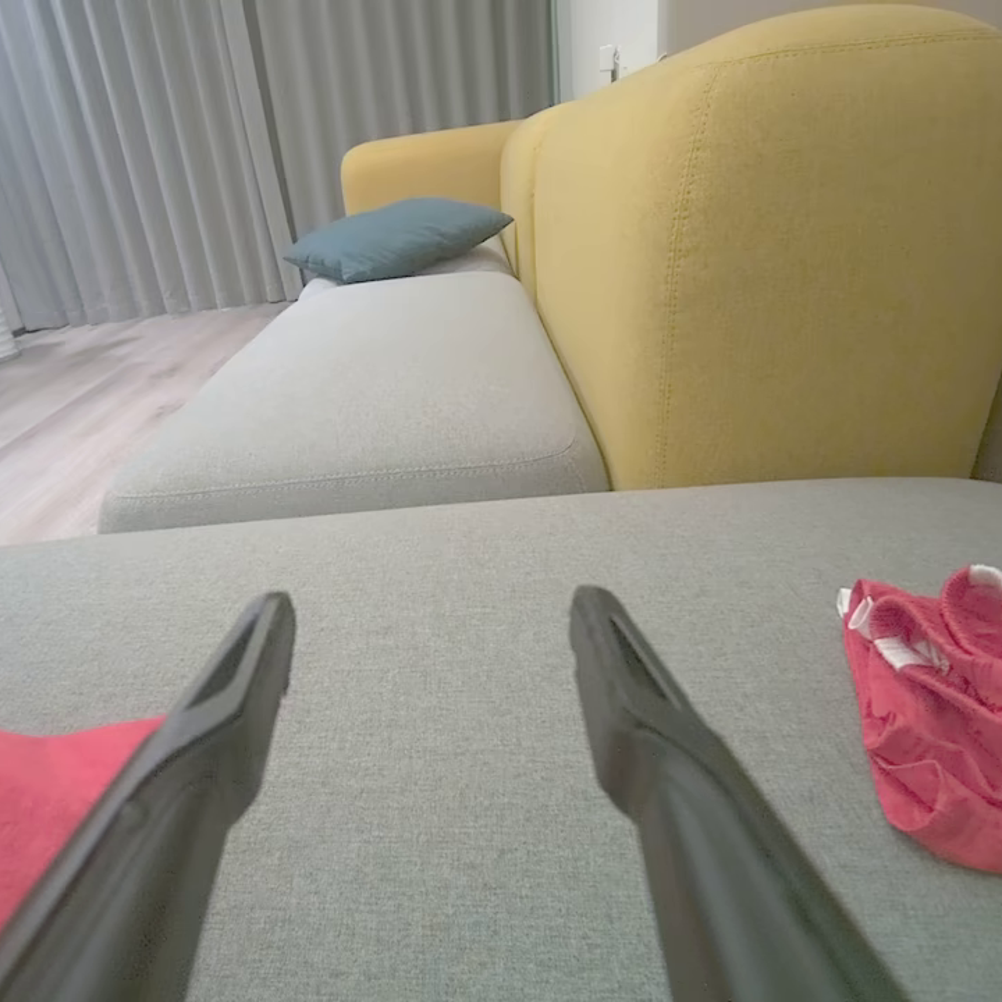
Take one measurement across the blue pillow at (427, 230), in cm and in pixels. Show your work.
True span ≈ 53.4 cm
Edge pixels: (300, 268), (497, 210)
Span in the image = √((497 − 300)² + (268 − 210)²) = 205 px
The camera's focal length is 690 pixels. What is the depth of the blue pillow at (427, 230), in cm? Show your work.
Distance from the camera = focal length × true span ÷ span in the image = 690 × 53.4 ÷ 205 = 179.7 cm
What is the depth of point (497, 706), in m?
0.318
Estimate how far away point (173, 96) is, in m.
3.306
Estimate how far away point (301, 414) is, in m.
0.791
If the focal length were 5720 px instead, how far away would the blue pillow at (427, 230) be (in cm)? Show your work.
Distance from the camera = focal length × true span ÷ span in the image = 5720 × 53.4 ÷ 205 = 1490.0 cm
